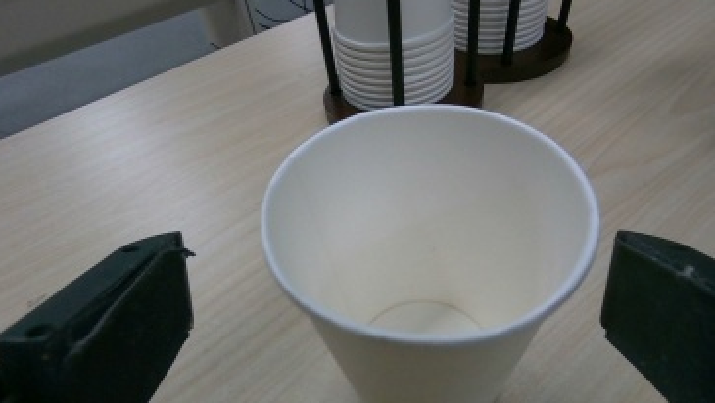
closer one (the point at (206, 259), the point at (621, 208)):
the point at (621, 208)
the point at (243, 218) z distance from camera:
254 mm
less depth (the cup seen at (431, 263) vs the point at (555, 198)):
the point at (555, 198)
